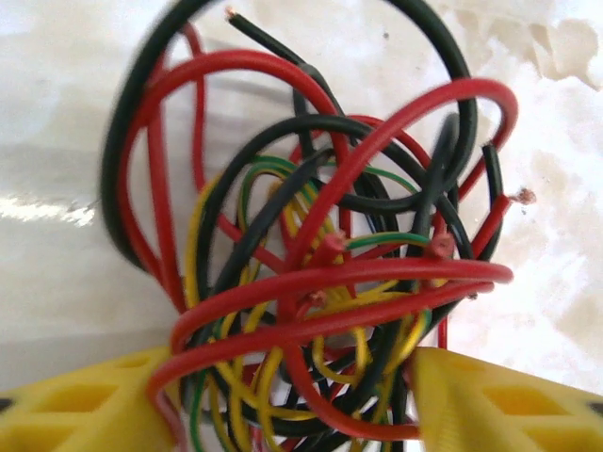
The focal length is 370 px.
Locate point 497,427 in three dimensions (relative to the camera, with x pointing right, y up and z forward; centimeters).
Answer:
(3.2, -3.1, 5.8)

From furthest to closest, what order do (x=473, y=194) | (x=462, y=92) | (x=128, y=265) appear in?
1. (x=473, y=194)
2. (x=128, y=265)
3. (x=462, y=92)

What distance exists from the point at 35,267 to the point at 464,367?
0.10 m

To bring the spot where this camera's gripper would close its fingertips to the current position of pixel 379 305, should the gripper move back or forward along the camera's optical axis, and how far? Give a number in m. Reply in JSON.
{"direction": "back", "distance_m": 0.024}

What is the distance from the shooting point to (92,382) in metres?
0.07

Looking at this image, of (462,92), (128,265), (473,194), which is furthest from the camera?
(473,194)

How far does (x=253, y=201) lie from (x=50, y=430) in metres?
0.07

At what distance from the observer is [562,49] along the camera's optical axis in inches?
5.92

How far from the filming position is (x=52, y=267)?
3.70 inches

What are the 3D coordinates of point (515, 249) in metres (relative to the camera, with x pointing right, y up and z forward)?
(0.088, -0.008, 0.147)

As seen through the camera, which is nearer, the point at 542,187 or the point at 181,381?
the point at 181,381

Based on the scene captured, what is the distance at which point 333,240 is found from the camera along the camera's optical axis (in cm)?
6.3

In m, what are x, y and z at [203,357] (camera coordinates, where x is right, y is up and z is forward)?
(-0.017, -0.023, 0.068)

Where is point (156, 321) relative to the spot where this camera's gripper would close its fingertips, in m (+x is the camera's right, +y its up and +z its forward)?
(-0.039, 0.008, 0.009)

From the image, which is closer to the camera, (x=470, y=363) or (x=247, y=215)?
(x=470, y=363)

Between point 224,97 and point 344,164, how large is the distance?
0.177 feet

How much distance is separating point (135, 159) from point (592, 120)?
7.22 inches

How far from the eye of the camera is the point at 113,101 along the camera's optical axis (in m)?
0.10

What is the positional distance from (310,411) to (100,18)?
0.368 ft

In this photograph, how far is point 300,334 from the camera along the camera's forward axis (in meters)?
0.07

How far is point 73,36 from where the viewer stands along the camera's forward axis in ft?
0.30

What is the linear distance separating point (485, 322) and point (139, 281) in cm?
12.6

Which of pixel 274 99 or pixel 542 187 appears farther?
pixel 542 187

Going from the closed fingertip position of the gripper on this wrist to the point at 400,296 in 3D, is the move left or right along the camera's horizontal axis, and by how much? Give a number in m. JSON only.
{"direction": "right", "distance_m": 0.020}

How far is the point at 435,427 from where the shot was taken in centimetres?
7.8

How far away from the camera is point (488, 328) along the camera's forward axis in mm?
143

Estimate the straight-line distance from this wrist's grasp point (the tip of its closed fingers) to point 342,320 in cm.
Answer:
3.3
